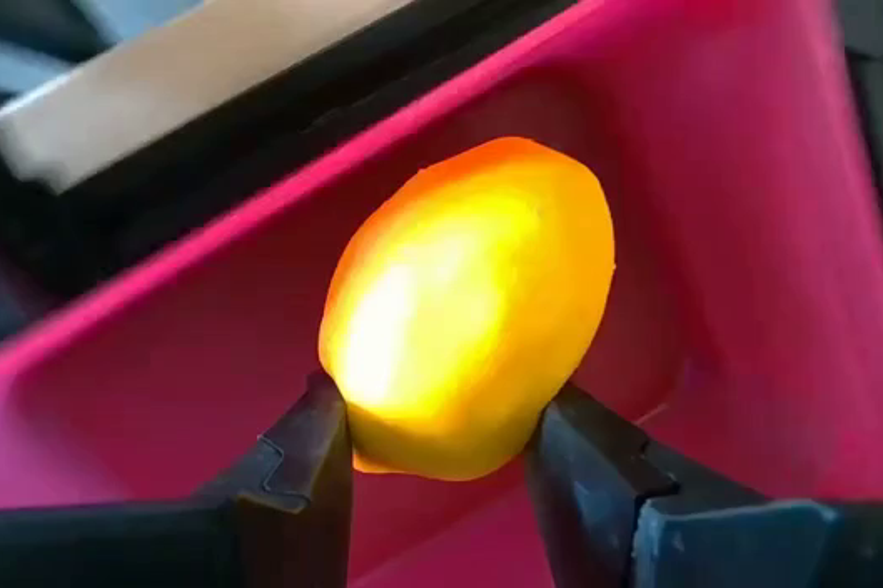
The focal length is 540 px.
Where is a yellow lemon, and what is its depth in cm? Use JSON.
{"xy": [466, 309], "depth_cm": 8.5}
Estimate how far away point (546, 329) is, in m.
0.087
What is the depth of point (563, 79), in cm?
12.9
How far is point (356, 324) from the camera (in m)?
0.090
